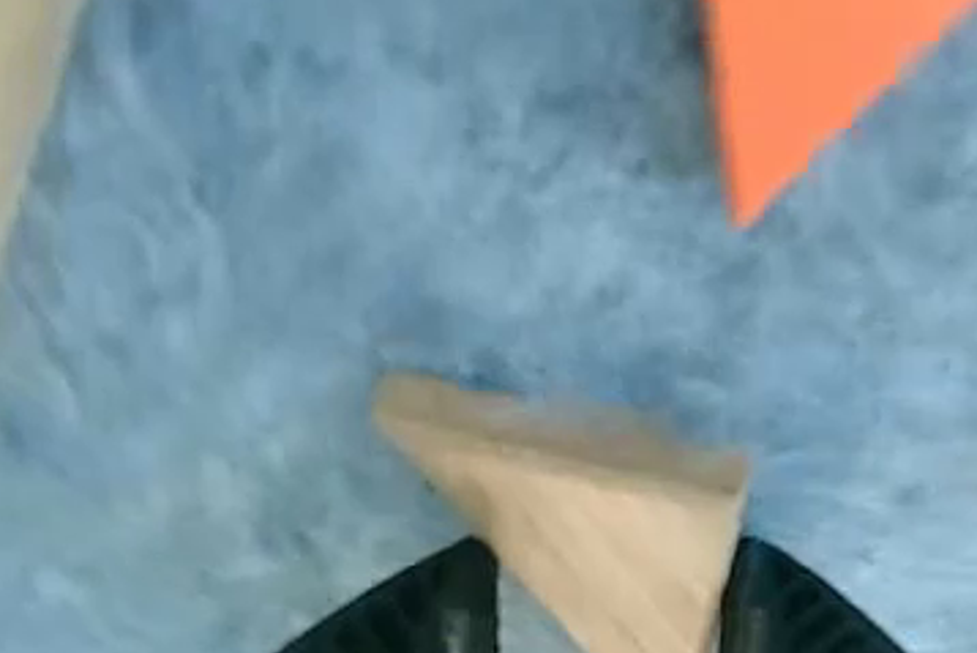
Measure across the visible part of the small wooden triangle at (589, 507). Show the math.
Real size ~ 2.1 cm
Edge pixels: (515, 576), (669, 433)
Size in the image = sqrt((669 - 515)**2 + (576 - 433)**2) = 210 px
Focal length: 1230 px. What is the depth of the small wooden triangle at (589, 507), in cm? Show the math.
Distance = focal length * real size / size in the image = 1230 * 2.1 / 210 = 12.3 cm
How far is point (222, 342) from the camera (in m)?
0.116
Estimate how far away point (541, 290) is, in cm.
10.8
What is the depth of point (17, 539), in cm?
13.6
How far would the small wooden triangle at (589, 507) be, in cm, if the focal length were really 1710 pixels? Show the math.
Distance = focal length * real size / size in the image = 1710 * 2.1 / 210 = 17.1 cm
